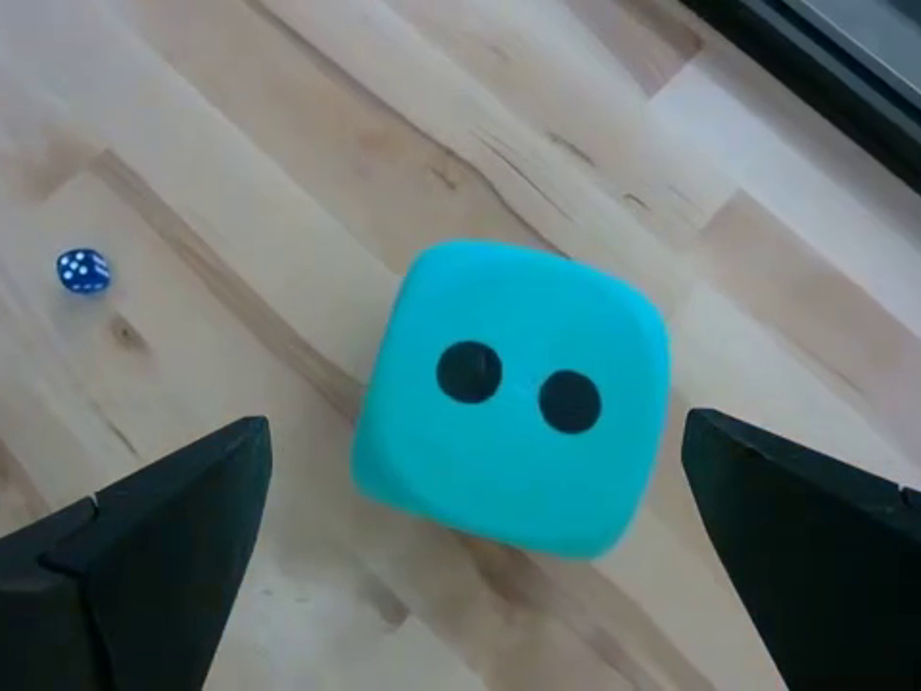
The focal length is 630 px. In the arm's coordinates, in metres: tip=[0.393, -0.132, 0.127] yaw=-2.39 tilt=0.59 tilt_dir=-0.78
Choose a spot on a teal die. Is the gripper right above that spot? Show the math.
Teal die: at (511, 421)
Going straight down, the gripper lands at: (480, 461)
Offset right in the picture ~ 0.009 m
Offset up in the picture ~ 0.011 m
Picture right, in the arm's axes = (cos(yaw), sin(yaw)) = (cos(-2.39), sin(-2.39)) = (-0.731, -0.683)
Picture up, in the arm's axes = (-sin(yaw), cos(yaw)) = (0.683, -0.731)
Move = offset right * picture right + offset up * picture up = 0.009 * (-0.731, -0.683) + 0.011 * (0.683, -0.731) = (0.001, -0.014) m
Target = tip + move = (0.393, -0.132) + (0.001, -0.014) = (0.394, -0.146) m
Length of the move = sqrt(0.001**2 + (-0.014)**2) = 0.014 m
Lined up (within 0.02 m)? 0.014 < 0.02, so yes
